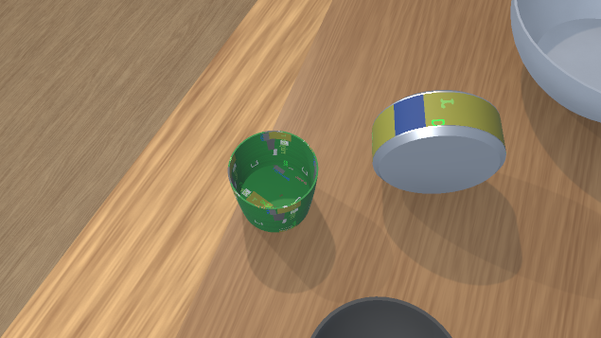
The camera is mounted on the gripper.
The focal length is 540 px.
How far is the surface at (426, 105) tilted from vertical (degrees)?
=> 71
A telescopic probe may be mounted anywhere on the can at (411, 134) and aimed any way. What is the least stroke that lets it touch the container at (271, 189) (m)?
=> 0.038
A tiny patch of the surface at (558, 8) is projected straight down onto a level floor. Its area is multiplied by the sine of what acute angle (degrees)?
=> 42
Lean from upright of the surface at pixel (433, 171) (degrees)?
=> 0
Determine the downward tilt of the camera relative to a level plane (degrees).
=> 60
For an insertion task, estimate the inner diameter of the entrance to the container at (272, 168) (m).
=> 0.059
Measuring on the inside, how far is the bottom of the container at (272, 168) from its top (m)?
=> 0.040
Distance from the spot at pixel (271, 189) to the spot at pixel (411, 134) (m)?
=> 0.113
